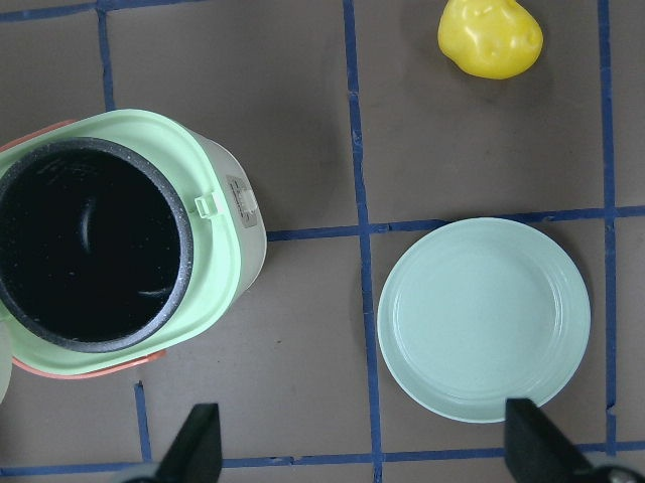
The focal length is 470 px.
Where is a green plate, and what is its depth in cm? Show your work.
Position in the image: (485, 314)
Edges: (384, 358), (582, 280)
Size in pixels = √((582 − 384)² + (358 − 280)²) = 213 px
Actual size ≈ 20.5 cm
Depth = focal length × actual size / size in pixels = 470 × 20.5 / 213 = 45.2 cm
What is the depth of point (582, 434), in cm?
47.7
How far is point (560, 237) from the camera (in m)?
0.460
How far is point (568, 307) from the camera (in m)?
0.453
